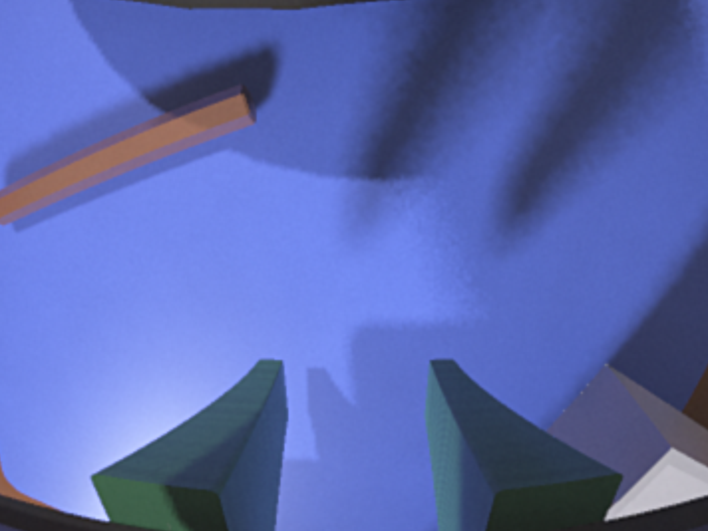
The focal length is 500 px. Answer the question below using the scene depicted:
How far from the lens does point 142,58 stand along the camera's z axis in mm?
88

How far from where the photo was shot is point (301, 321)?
10.8 cm

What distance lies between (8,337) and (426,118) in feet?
0.395

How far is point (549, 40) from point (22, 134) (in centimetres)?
11.6

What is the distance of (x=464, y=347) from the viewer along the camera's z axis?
11.0cm

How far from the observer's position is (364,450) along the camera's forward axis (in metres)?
0.121

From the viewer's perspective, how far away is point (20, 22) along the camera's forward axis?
0.084 metres

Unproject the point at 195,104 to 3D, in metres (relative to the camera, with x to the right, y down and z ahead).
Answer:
(-0.030, -0.030, 0.087)

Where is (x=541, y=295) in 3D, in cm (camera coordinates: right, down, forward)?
(4.2, 0.7, 10.6)

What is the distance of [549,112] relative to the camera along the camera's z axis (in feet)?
0.300

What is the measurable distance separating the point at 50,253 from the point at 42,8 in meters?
0.057

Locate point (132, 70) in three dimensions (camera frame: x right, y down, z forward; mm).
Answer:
(-46, -39, 89)

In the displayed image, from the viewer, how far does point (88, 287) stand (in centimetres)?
10.6

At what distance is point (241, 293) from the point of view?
106 millimetres

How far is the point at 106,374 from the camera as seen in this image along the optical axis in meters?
0.114
